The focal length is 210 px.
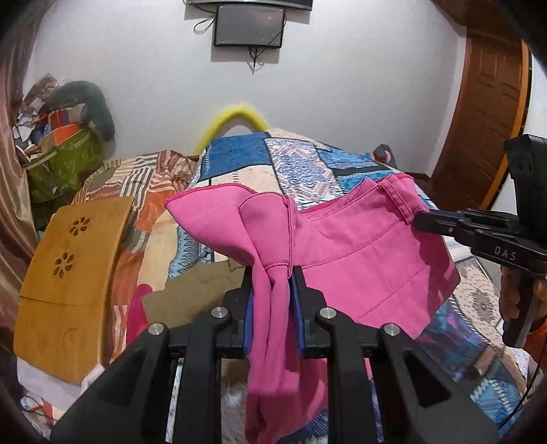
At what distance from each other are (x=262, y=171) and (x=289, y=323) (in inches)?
18.12

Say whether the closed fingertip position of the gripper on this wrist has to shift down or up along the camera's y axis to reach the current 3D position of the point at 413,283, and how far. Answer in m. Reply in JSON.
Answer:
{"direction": "down", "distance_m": 0.024}

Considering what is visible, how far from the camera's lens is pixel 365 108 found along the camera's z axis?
136.2 centimetres

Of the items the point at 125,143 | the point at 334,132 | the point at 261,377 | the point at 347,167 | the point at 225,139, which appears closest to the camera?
the point at 261,377

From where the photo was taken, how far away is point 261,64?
1035 mm

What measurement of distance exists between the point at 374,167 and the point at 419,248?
0.52 m

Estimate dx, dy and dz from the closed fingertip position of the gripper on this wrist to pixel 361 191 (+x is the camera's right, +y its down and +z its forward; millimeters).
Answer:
(84, -62, 58)

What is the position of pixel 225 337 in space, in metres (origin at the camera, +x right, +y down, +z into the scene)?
(-0.018, 0.043, 0.068)

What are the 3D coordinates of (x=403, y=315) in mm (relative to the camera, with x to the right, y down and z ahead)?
(108, 80, 139)

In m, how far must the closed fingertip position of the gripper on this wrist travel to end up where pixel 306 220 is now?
0.05

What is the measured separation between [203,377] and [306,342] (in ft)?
0.12

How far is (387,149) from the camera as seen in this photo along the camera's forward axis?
153.6cm

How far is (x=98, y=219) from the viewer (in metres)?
0.42

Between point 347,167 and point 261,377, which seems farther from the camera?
point 347,167

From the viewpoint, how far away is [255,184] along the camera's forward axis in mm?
496

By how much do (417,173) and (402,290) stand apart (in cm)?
244.3

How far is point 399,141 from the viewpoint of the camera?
1625 millimetres

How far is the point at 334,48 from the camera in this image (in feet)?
3.32

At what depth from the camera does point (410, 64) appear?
1.10m

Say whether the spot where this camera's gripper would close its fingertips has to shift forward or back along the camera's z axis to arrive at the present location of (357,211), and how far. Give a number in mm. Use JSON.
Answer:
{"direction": "forward", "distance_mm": 47}

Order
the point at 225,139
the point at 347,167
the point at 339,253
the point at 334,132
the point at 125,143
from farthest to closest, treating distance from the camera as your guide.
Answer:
the point at 334,132 > the point at 125,143 > the point at 225,139 > the point at 347,167 > the point at 339,253

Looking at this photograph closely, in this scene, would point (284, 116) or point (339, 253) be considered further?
point (284, 116)

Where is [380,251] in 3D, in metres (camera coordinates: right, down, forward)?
(0.091, 0.027, 0.162)

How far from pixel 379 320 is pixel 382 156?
1737 millimetres

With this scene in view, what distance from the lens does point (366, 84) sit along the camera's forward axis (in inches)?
48.13

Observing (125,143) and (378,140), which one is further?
(378,140)

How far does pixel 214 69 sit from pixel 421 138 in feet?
6.44
